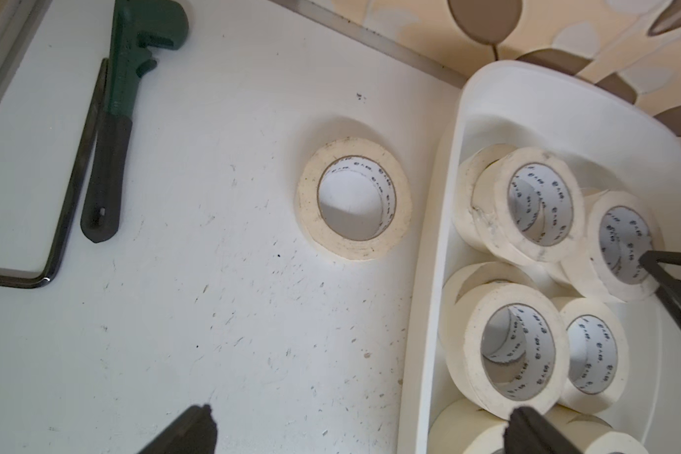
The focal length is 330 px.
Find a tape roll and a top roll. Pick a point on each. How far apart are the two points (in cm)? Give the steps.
Tape roll: at (348, 159), depth: about 32.8 cm
Top roll: at (526, 194), depth: about 37.7 cm
Difference across the image: about 20.3 cm
Depth difference = 37.7 - 32.8 = 4.9 cm
Distance = sqrt(difference across the image^2 + depth difference^2) = sqrt(20.3^2 + 4.9^2) = 20.9 cm
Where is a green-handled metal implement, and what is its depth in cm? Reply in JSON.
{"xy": [150, 21], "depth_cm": 30.8}
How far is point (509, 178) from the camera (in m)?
0.327
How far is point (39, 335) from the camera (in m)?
0.268
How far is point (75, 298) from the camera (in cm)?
27.8
